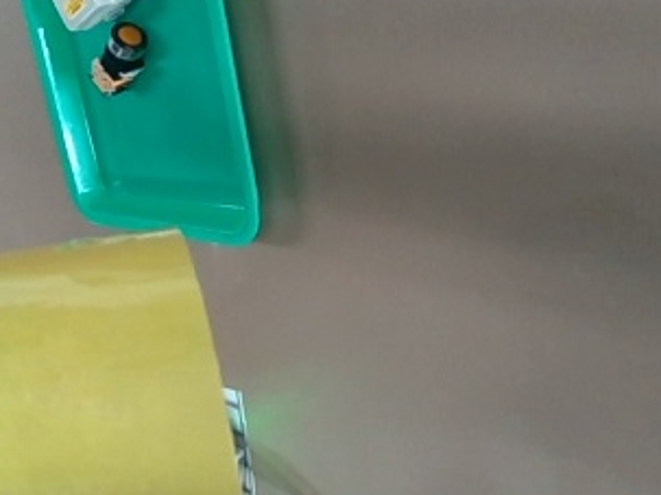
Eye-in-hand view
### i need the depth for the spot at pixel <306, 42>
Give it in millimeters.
662

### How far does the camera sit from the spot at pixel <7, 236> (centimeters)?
106.2

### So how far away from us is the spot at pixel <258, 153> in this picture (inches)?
29.1

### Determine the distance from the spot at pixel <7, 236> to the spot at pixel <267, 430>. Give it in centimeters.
44.7

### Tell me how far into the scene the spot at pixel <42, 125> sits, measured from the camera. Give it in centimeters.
91.6

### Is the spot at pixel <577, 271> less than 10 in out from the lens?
no

